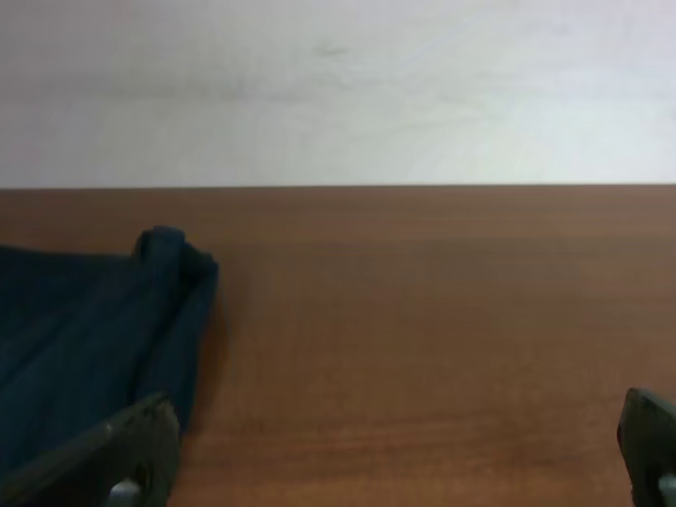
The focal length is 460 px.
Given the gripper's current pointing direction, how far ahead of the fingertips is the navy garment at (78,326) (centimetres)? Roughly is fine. Roughly 16 cm.
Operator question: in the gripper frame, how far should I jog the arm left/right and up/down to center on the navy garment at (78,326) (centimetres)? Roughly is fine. Move 20 cm to the left and 9 cm down.
